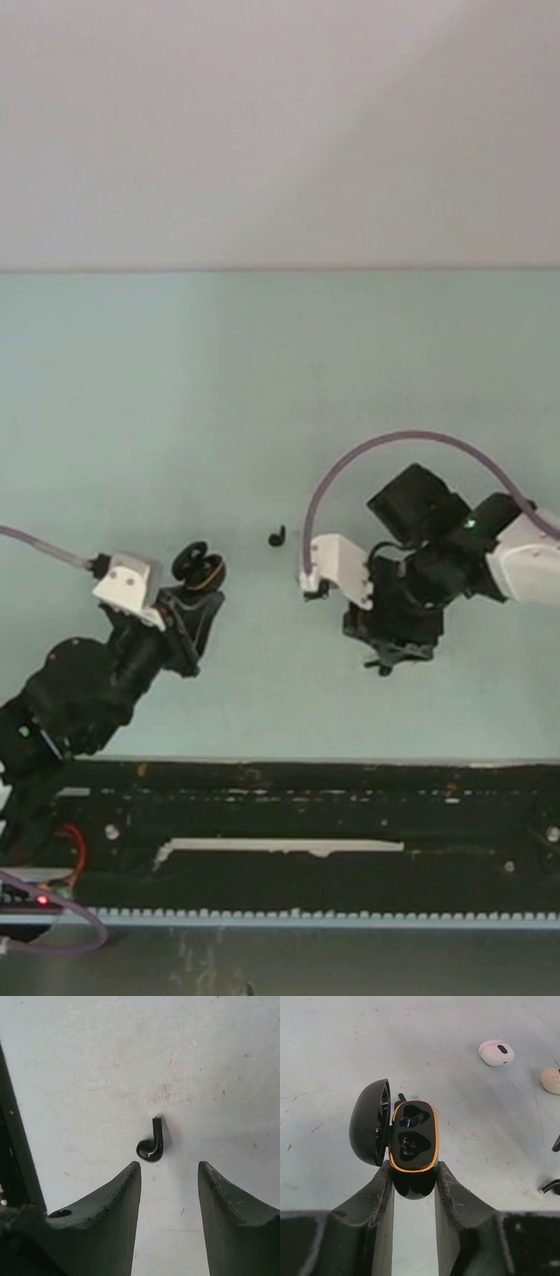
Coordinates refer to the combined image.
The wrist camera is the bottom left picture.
Measured only along the gripper's pointing direction, how far away from the fingertips is the black stemmed earbud at (151, 1146)? In cm, please. 2.5
Tell me the sideways offset of the black stemmed earbud at (151, 1146) relative to the end effector. In cm, please. Use signs: + is right. -1.1
